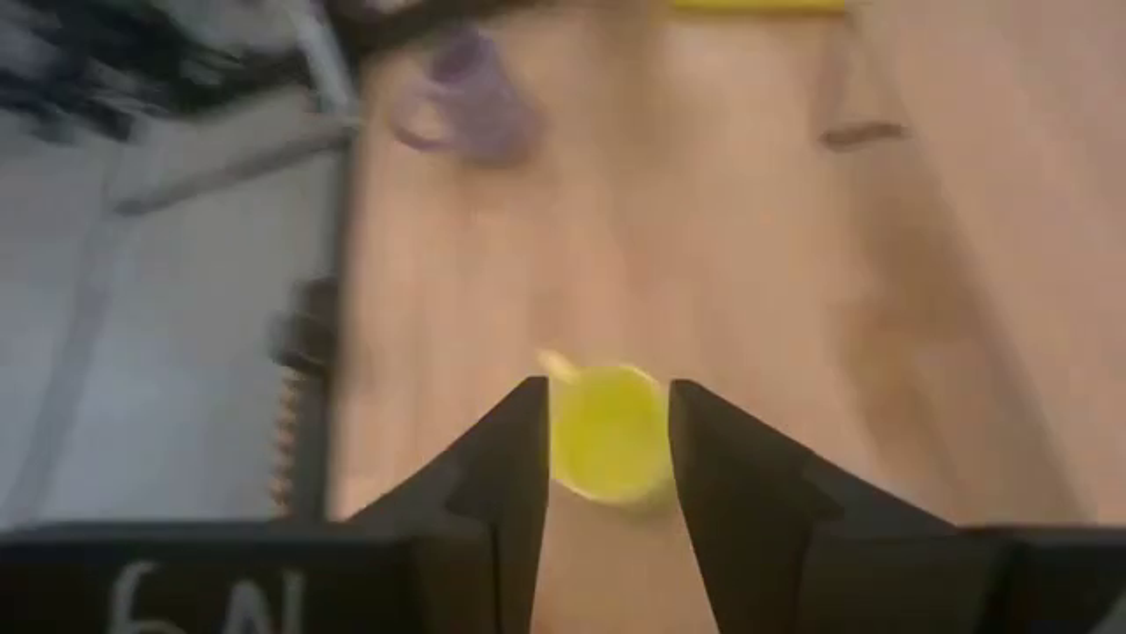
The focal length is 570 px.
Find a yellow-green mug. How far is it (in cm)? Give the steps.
Position in the image: (606, 432)
Opposite edges: (602, 366), (613, 506)
Apparent size = √((613 − 602)² + (506 − 366)²) = 140 px
Physical size ≈ 8.9 cm
Distance from the camera = focal length × physical size ÷ apparent size = 570 × 8.9 ÷ 140 = 36.2 cm
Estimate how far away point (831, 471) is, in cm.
7.0
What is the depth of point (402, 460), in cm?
48.7
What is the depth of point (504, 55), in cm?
67.7
